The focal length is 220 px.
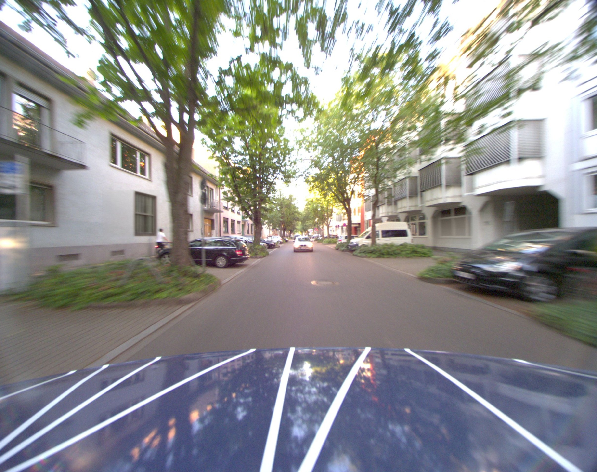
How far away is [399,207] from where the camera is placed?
70.2 ft

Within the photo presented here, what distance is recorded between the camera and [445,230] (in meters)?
17.0

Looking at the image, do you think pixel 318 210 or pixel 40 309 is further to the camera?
pixel 318 210

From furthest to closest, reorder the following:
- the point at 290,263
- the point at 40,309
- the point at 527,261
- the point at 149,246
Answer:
the point at 149,246 > the point at 290,263 > the point at 527,261 > the point at 40,309

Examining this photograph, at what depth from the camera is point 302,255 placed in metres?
17.3

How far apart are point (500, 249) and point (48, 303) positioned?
36.6 feet

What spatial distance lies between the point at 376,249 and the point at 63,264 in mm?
15306

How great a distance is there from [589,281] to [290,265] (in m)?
9.73

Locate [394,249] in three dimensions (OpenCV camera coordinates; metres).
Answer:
(5.96, 0.86, 14.00)

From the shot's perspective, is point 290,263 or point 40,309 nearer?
point 40,309

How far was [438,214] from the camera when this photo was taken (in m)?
17.9

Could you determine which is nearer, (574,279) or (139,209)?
(574,279)

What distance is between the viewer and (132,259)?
12035mm

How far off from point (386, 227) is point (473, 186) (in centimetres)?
581

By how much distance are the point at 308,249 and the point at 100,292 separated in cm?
1632

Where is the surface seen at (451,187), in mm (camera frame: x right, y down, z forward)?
(9951, -3166, 14822)

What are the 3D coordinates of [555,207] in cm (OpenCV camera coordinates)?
(1430, -159, 1283)

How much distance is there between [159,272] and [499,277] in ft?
28.7

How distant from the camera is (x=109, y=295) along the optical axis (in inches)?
181

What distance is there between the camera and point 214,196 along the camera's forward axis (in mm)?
24402

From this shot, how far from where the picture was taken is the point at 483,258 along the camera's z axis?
19.7 feet

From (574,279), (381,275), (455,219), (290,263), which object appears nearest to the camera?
(574,279)

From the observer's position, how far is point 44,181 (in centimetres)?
785
